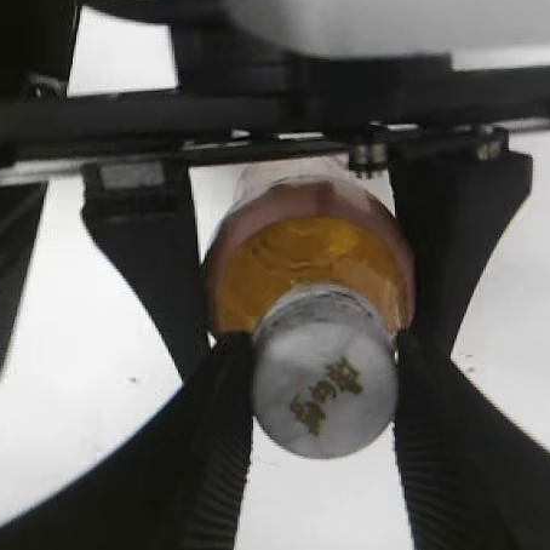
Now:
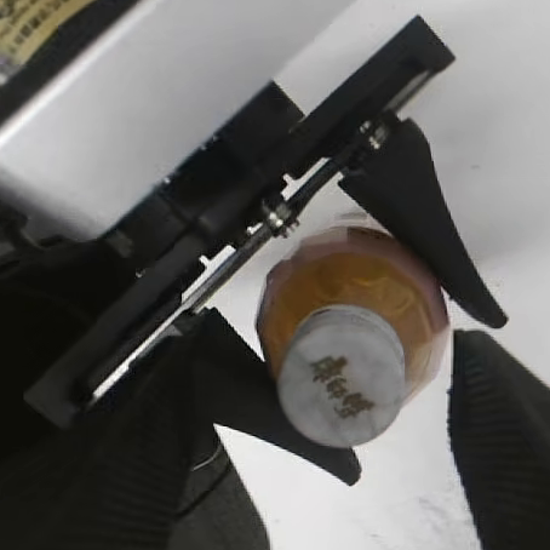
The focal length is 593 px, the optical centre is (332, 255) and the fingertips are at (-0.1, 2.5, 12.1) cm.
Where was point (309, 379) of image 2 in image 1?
[304, 377]
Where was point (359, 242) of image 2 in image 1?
[383, 226]
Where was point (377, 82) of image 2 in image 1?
[517, 100]
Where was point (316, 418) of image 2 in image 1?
[285, 417]
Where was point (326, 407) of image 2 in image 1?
[299, 412]
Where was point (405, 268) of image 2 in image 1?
[407, 275]
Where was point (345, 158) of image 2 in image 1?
[453, 147]
